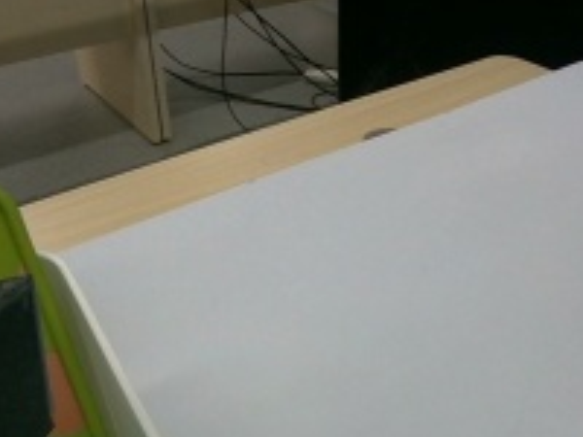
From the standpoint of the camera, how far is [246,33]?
2.480 metres

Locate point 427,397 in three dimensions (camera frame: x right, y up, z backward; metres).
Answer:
(0.069, -0.091, -0.314)

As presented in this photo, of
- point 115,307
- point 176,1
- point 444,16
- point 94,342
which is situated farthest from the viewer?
point 176,1

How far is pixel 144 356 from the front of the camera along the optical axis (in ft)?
1.090

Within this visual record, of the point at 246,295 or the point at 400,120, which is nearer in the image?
the point at 246,295

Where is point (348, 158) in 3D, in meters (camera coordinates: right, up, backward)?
(0.044, 0.046, -0.489)

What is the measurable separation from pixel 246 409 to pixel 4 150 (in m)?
1.783

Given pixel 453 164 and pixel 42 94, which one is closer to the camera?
pixel 453 164

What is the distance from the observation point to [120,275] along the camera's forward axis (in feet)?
1.262

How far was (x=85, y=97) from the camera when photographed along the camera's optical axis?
7.044ft

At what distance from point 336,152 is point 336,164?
0.015 metres

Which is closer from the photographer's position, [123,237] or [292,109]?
[123,237]

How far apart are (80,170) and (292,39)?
1.059 meters

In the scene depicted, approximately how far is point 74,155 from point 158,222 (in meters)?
1.518

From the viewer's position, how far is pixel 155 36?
5.644 feet

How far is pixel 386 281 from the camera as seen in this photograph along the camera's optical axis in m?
0.389

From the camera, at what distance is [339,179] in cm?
46.8

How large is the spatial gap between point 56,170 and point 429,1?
3.529 feet

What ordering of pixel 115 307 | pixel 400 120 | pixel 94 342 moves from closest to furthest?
1. pixel 94 342
2. pixel 115 307
3. pixel 400 120

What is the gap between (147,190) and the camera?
0.497 metres

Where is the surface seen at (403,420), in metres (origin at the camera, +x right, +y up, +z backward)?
(0.055, -0.099, -0.302)

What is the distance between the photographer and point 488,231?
42.6 cm

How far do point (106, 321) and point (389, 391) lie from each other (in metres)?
0.160
